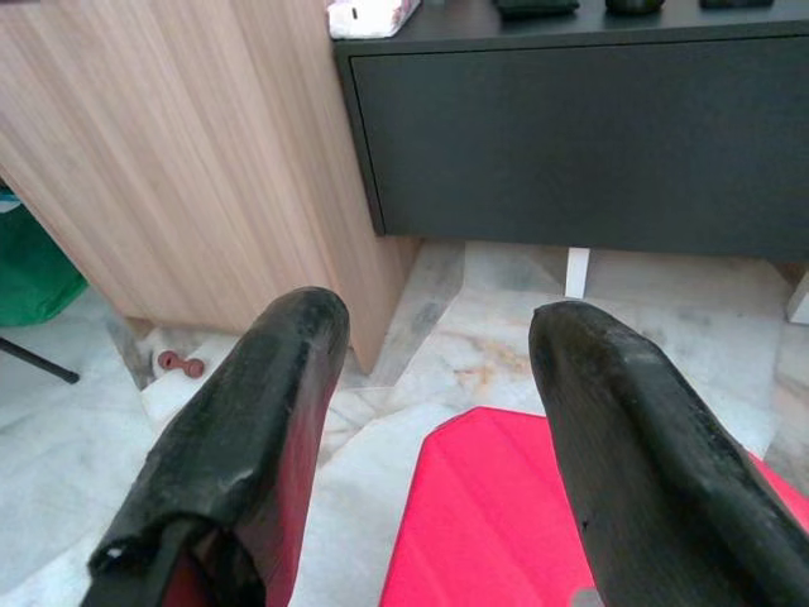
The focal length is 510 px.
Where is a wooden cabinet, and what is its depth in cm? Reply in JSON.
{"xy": [163, 163], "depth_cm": 72.5}
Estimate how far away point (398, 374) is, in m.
0.985
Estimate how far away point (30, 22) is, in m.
0.608
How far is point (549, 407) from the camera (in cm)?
9.2
